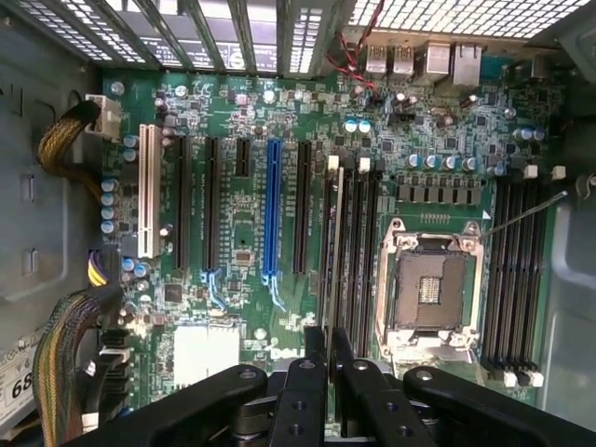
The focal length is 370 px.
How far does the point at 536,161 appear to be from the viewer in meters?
0.255

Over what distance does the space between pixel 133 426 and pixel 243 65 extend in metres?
0.210

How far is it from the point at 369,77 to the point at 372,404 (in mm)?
217

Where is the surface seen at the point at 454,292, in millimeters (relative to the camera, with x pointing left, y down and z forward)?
(-114, 47, 265)

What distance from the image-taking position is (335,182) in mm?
249

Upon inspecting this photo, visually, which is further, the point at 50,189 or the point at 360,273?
the point at 360,273

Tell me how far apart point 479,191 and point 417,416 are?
0.212 meters

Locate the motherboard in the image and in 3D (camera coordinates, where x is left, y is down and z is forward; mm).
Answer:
(242, 241), at (38, 10, 254)

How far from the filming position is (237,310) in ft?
0.849

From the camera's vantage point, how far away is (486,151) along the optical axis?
0.259 metres

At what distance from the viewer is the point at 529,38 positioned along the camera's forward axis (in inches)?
8.46

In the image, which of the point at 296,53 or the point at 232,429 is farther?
the point at 296,53

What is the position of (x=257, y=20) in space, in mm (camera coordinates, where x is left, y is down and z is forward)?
(19, -97, 171)

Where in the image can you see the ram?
[331, 250]

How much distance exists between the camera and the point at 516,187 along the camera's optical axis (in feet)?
0.838

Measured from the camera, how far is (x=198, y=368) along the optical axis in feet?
0.843

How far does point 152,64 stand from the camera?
0.760 feet

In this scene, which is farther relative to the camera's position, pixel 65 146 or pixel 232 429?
pixel 65 146

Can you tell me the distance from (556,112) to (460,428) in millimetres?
259
